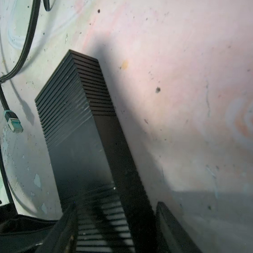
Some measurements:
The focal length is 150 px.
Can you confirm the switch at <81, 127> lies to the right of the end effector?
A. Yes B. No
B
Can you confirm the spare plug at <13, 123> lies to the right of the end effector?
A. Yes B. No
B
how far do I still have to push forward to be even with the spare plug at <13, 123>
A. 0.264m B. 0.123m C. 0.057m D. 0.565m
B
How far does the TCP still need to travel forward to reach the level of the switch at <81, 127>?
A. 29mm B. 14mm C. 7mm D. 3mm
A
